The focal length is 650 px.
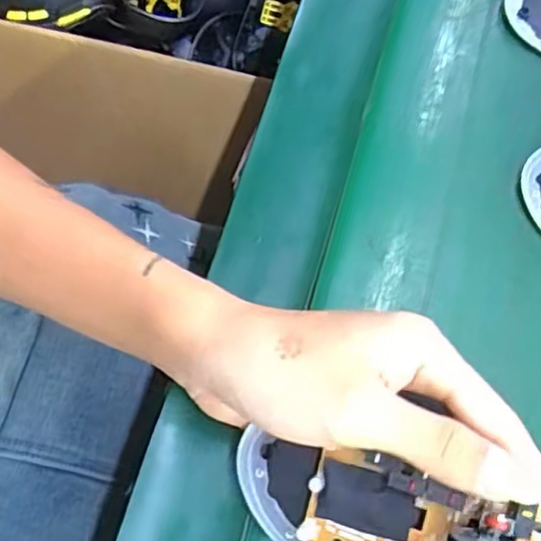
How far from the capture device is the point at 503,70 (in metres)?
0.365

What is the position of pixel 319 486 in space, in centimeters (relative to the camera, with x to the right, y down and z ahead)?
(1.8, 8.1, 24.1)

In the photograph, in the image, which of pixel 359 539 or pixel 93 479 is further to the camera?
pixel 93 479

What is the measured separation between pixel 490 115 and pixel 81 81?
324 mm

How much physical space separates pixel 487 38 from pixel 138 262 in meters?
0.243

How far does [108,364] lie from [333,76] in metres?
0.214

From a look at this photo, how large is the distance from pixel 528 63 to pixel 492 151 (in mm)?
63

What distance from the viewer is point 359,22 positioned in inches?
14.19

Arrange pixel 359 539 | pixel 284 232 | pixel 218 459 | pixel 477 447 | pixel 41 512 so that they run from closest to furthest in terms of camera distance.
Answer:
pixel 477 447
pixel 359 539
pixel 218 459
pixel 284 232
pixel 41 512

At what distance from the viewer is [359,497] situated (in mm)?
241

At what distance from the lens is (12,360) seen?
0.338 metres

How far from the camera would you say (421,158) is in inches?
13.39

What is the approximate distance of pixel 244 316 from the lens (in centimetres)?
24.2

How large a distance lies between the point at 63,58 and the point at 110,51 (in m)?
0.041

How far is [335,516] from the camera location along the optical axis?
24.3 cm

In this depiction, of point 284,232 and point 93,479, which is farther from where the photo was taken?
point 93,479

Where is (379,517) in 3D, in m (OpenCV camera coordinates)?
(0.040, 0.091, 0.239)

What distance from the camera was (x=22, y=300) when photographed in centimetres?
28.9

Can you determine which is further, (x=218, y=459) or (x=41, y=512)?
(x=41, y=512)

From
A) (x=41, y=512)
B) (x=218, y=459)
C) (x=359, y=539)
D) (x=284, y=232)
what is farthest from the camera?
(x=41, y=512)

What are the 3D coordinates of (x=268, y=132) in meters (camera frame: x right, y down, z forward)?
(-0.001, -0.071, 0.339)

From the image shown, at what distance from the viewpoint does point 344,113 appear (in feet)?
1.127

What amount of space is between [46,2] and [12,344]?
0.294 m
